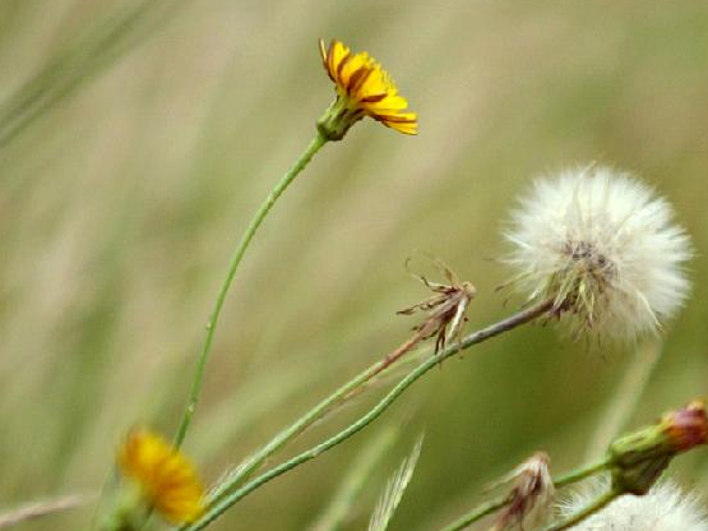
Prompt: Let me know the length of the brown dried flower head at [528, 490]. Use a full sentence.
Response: A ruler laid along the brown dried flower head at [528, 490] would read about 14 mm.

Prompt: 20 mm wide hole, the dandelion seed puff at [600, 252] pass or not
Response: no

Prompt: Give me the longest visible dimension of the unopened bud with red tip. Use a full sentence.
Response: Tip to tip, the unopened bud with red tip measures about 21 mm.

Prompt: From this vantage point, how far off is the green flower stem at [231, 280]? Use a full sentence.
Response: The estimated depth of the green flower stem at [231, 280] from the camera is 347 mm.

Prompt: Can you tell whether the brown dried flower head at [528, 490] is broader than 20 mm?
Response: no

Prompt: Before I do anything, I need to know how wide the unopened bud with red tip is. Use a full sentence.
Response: The width of the unopened bud with red tip is 8 mm.

